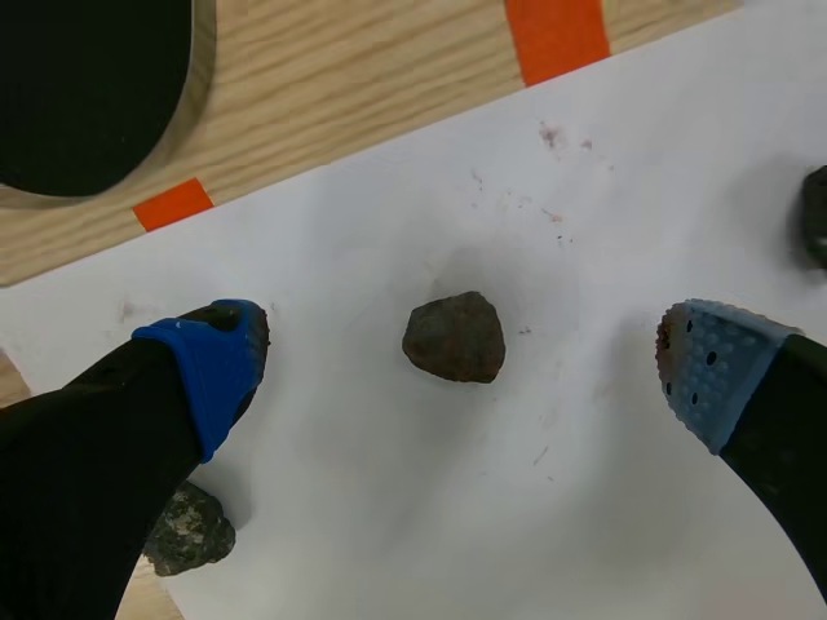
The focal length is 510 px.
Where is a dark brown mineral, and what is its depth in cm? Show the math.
Location: (452, 341)
Endpoints: (403, 337), (503, 337)
Apparent size = 503 - 403 = 100 px
True size ≈ 2.4 cm
Depth = focal length · true size / apparent size = 510 · 2.4 / 100 = 12.2 cm
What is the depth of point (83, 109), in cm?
11.4
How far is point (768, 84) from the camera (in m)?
0.115
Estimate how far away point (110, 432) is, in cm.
7.0
